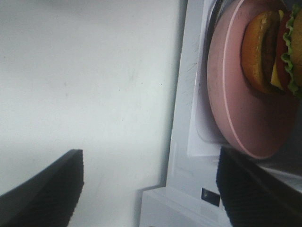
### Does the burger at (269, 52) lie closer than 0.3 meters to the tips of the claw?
yep

